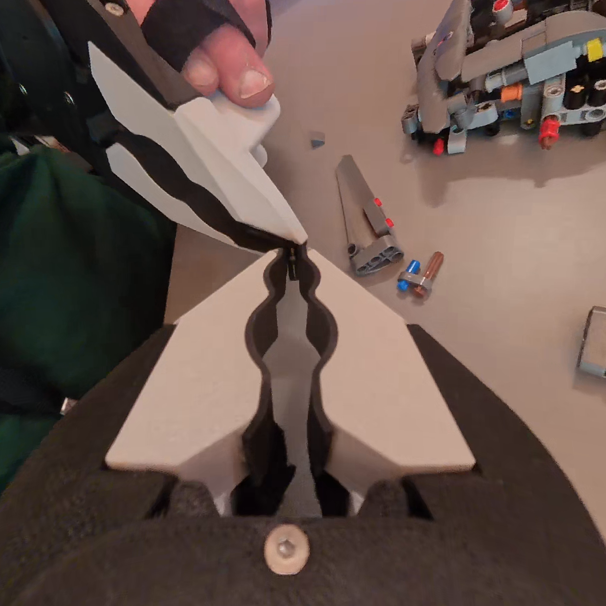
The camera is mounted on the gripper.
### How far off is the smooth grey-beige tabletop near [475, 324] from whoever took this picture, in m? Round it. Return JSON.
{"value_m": 0.16}

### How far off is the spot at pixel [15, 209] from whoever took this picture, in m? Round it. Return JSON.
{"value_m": 0.21}

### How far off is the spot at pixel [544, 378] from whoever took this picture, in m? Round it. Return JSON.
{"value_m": 0.15}

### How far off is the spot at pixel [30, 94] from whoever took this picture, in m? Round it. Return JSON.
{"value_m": 0.17}

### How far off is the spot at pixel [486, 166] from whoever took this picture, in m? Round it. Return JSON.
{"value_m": 0.19}

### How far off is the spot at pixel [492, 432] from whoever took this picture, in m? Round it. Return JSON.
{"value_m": 0.07}

